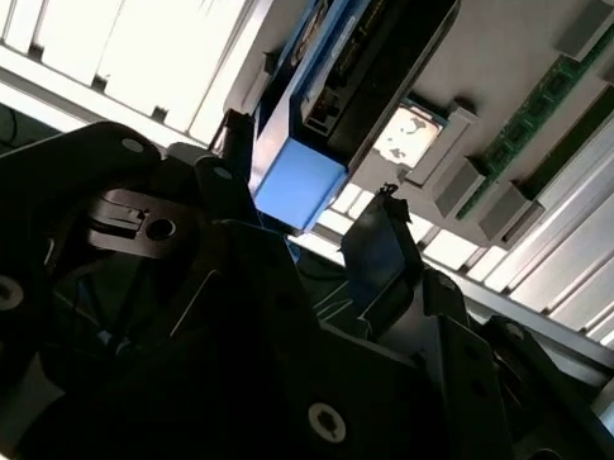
Work out how far point 570,134 is from the camera's viewpoint. In cm, please. Round it. Don't use digits. -> thirty-one centimetres
Looking at this photo, what's the depth of point 485,307, in cm? Round it. Don't use digits. -> forty centimetres
Camera-to-point 598,246 range, in cm? Round it. Don't use digits. -> thirty-seven centimetres
how far between point 571,23 and point 570,134
In cm, please. Round it. Don't use digits. -> six centimetres
distance from camera to point 53,246, in cm? Round it. Don't use digits. -> eight centimetres
What is the depth value of point 152,53, in cm? Round it. Don't use digits. -> twenty-eight centimetres
